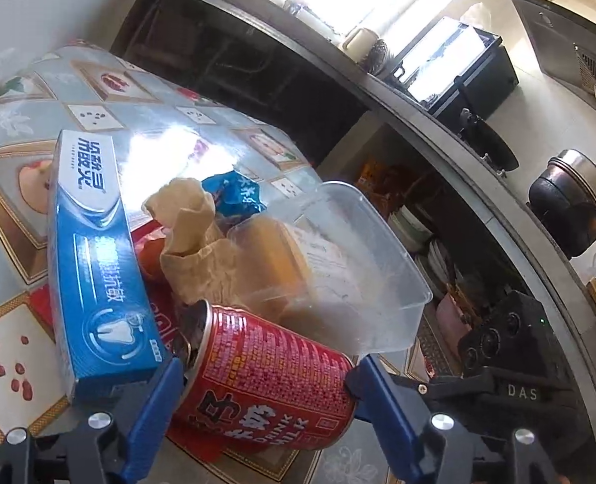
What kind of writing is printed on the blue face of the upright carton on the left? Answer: The blue face bears white Chinese characters.
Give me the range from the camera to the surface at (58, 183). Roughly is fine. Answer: 14 cm
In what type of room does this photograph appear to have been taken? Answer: A kitchen.
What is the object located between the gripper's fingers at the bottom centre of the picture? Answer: It is a red drink can lying on its side.
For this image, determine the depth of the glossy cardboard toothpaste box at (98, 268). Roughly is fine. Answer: 13 cm
